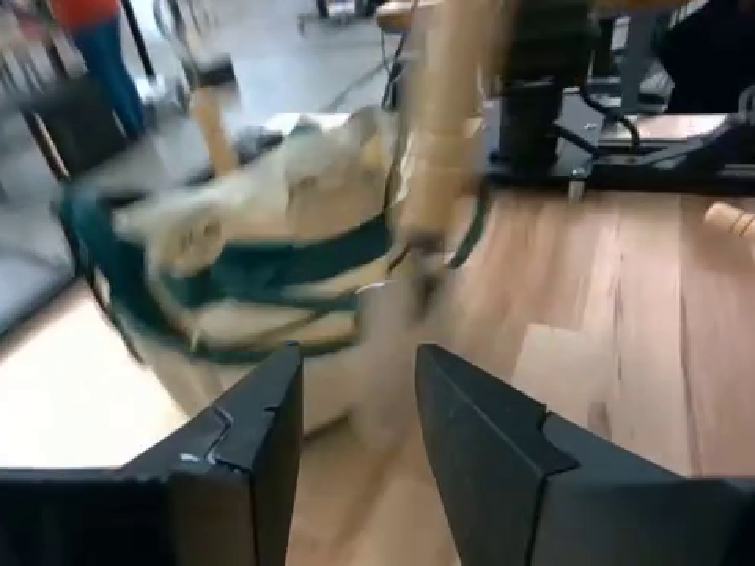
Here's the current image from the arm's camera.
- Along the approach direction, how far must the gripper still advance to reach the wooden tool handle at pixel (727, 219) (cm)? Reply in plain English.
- It's 28.7 centimetres.
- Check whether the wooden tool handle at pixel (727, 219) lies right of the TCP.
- yes
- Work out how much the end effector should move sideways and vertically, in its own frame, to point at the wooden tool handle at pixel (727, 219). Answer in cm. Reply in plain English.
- It's 30.8 centimetres to the right and 2.8 centimetres down.
